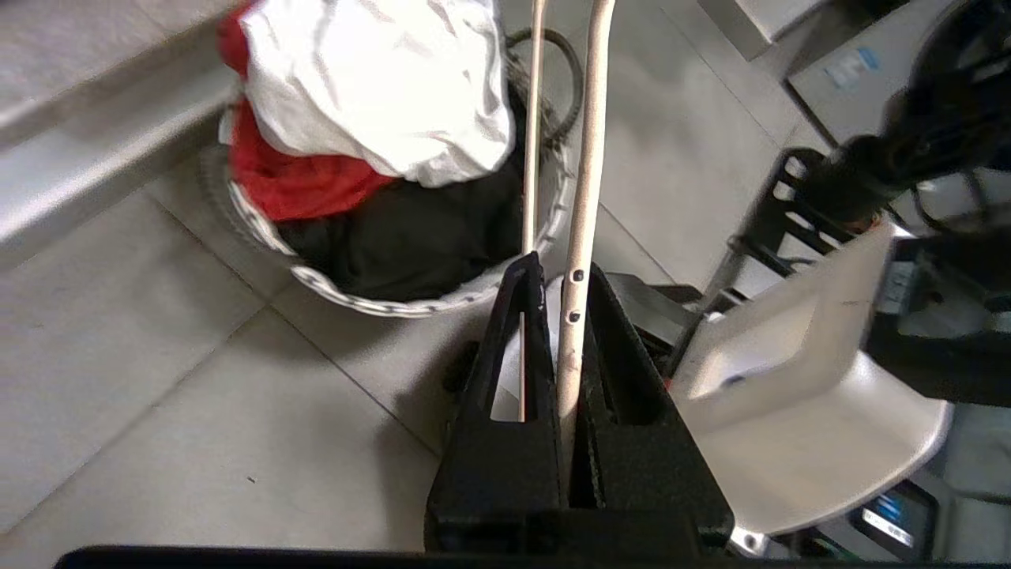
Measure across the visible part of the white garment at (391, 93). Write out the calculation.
True span ≈ 25.0 cm
Opposite edges: (246, 93), (504, 93)
Span in pixels = 504 − 246 = 258 px
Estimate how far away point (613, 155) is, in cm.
112.9
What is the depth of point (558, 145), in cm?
62.1
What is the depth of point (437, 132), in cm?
48.8
